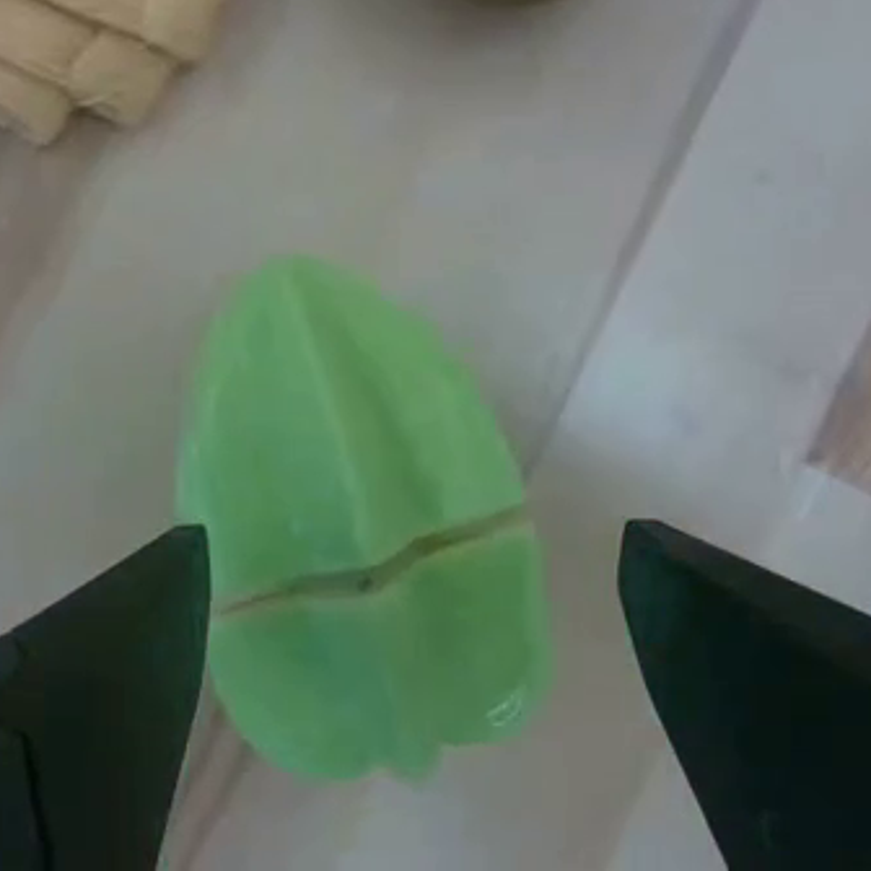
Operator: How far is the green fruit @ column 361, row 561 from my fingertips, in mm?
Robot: Approx. 8 millimetres
